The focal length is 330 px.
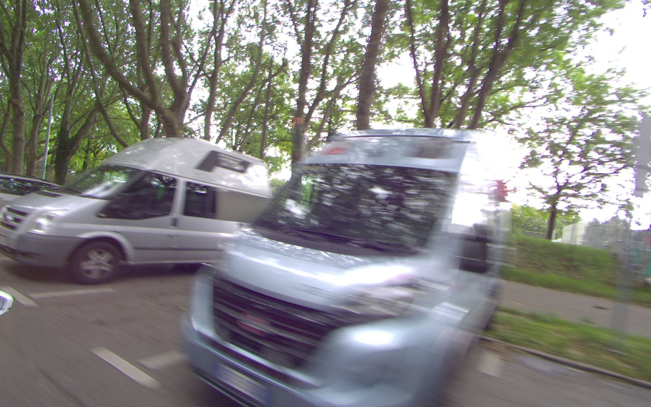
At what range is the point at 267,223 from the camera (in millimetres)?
2935

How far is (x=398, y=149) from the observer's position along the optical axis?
10.7 feet

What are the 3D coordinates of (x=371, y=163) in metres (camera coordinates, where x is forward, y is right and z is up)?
(3.20, 0.43, 0.45)

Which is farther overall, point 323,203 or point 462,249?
point 323,203

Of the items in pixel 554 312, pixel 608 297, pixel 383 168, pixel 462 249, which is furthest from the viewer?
pixel 608 297

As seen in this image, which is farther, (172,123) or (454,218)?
(172,123)

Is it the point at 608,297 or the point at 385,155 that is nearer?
the point at 385,155

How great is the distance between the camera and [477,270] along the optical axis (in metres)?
2.43

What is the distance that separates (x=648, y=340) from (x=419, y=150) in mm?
6320

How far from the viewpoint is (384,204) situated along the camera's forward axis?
6.05 m

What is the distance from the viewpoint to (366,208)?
4.16 meters

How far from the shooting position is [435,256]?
7.25ft

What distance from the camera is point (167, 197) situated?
21.6 ft

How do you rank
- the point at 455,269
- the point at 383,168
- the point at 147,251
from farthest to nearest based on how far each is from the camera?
the point at 147,251, the point at 383,168, the point at 455,269

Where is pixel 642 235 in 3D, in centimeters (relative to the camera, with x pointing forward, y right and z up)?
(1174, 1107, -78)

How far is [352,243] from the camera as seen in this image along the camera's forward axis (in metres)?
2.47

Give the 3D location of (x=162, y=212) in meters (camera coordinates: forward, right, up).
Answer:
(5.89, -2.89, 0.00)

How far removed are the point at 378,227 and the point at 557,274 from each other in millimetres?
10545

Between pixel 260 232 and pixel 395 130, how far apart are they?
1941 millimetres

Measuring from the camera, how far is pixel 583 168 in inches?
764

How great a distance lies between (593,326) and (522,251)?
9101 millimetres

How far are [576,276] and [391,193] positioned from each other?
1062 cm

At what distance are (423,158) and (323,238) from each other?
1217 millimetres
